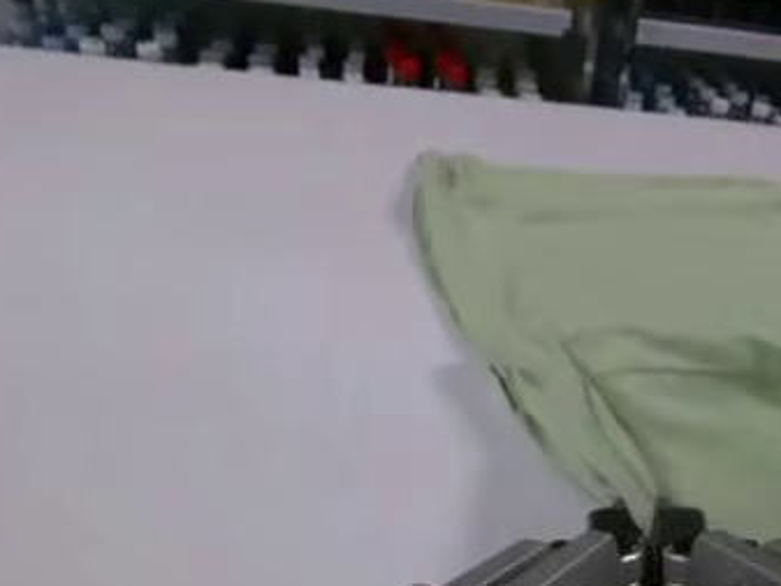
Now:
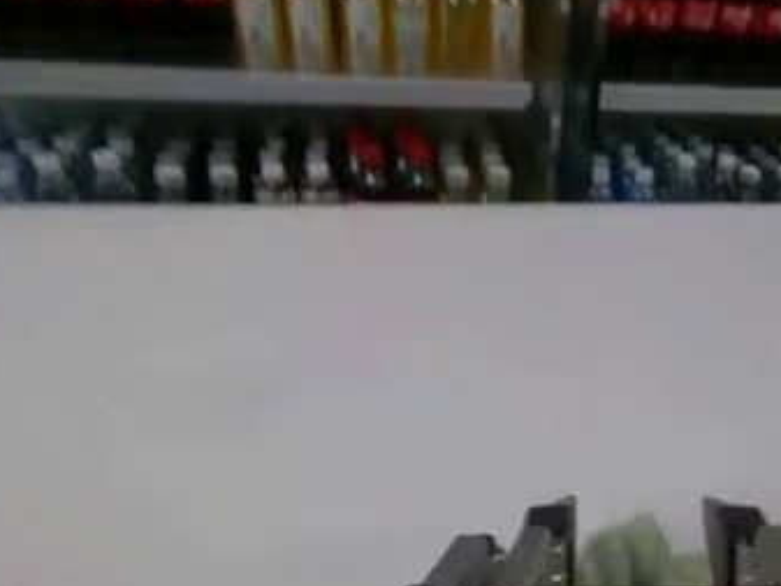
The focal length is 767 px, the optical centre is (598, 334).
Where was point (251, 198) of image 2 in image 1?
hidden
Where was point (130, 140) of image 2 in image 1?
[174, 34]
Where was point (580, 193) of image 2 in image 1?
hidden
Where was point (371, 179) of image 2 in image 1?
hidden
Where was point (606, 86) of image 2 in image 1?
[644, 21]
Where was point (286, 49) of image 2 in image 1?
out of view
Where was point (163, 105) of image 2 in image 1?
[207, 4]
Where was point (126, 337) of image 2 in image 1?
[147, 170]
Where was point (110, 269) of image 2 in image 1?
[137, 115]
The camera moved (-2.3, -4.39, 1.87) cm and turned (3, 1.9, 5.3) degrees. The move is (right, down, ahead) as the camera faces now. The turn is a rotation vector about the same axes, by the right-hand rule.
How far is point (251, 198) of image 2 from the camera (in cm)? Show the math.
Same point in image 1: hidden, so can't triangulate
Estimated depth ≈ 122.6 cm
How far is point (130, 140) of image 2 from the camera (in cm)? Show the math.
Same point in image 1: (174, 34)
Lens distortion: small
Corrected for the turn = (174, 34) rotated by (-3, -1.9, -5.3) degrees = (124, 115)
Shift in y = 115 − 140 = -25 px
Pixels from centre = 115 − 334 = -219 px
Depth = (focal length × move down − pixels from centre × move ahead) ÷ shift = (767 × (-4.39) − (-219) × 1.87) ÷ (-25) = (-3367.13 − (-409.53)) ÷ (-25) = -2957.6 ÷ (-25) = 118.3 cm
